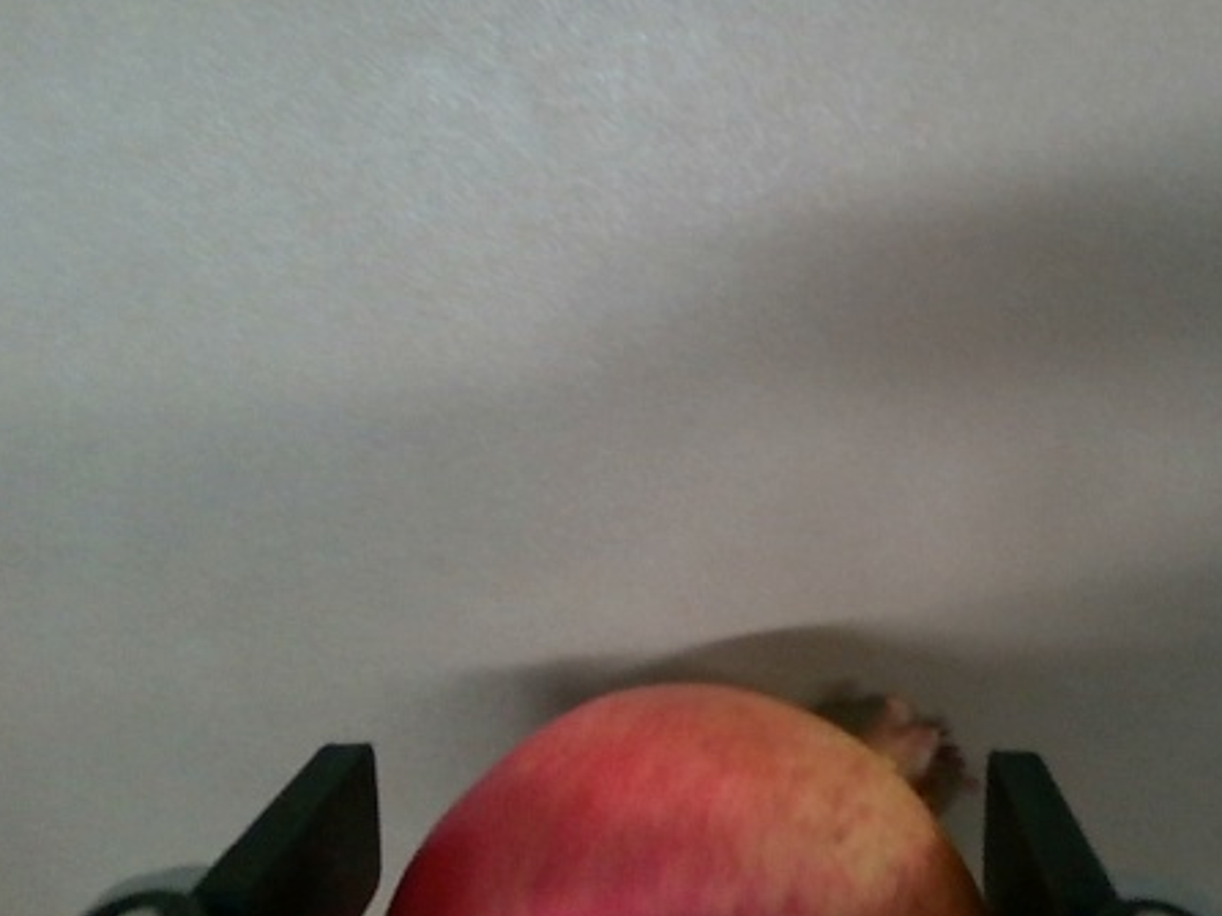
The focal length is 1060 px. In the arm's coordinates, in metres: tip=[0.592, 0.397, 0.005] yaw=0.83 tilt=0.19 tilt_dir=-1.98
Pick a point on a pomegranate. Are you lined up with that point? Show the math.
Pomegranate: pixel (687, 879)
Going straight down, the gripper lands at: (691, 774)
Gap right in the image ≈ 0.009 m
Gap up in the image ≈ 0.010 m, after correcting for the viewing angle (in raw pixels, the point is below the landing spot)
Image right, in the arm's axes = (cos(yaw), sin(yaw)) = (cos(0.83), sin(0.83)) = (0.675, 0.738)
Image up, in the arm's axes = (-sin(yaw), cos(yaw)) = (-0.738, 0.675)
Move = gap right · image right + gap up · image up = 0.009 · (0.675, 0.738) + 0.010 · (-0.738, 0.675) = (-0.001, 0.013) m
Goal = tip + move = (0.592, 0.397) + (-0.001, 0.013) = (0.591, 0.410) m
Length of the move = √((-0.001)² + 0.013²) = 0.013 m
Lined up (within 0.02 m)? 0.013 < 0.02, so yes
